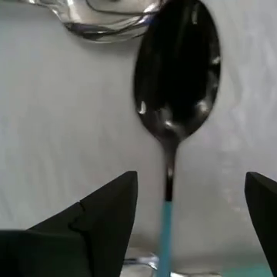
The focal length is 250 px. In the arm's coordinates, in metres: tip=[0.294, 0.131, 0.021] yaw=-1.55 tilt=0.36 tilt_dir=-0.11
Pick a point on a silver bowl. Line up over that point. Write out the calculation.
Silver bowl: at (105, 15)
Spot straight below the gripper: (185, 172)
Error right in the image ≈ -0.042 m
Error up in the image ≈ 0.080 m
Image right, in the arm's axes = (cos(yaw), sin(yaw)) = (cos(-1.55), sin(-1.55)) = (0.021, -1.000)
Image up, in the arm's axes = (-sin(yaw), cos(yaw)) = (1.000, 0.021)
Move = error right × image right + error up × image up = -0.042 × (0.021, -1.000) + 0.080 × (1.000, 0.021) = (0.079, 0.044) m
Target = tip + move = (0.294, 0.131) + (0.079, 0.044) = (0.373, 0.175) m
Length of the move = √(0.079² + 0.044²) = 0.090 m
Lined up before moving (within 0.02 m)? 0.090 ≥ 0.02, so no
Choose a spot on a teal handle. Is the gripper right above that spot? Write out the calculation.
Teal handle: at (165, 238)
Spot straight below the gripper: (185, 172)
Error right in the image ≈ -0.011 m
Error up in the image ≈ -0.039 m
Image right, in the arm's axes = (cos(yaw), sin(yaw)) = (cos(-1.55), sin(-1.55)) = (0.021, -1.000)
Image up, in the arm's axes = (-sin(yaw), cos(yaw)) = (1.000, 0.021)
Move = error right × image right + error up × image up = -0.011 × (0.021, -1.000) + (-0.039) × (1.000, 0.021) = (-0.039, 0.010) m
Target = tip + move = (0.294, 0.131) + (-0.039, 0.010) = (0.255, 0.141) m
Length of the move = √((-0.039)² + 0.010²) = 0.040 m
Lined up (within 0.02 m)? 0.040 ≥ 0.02, so no
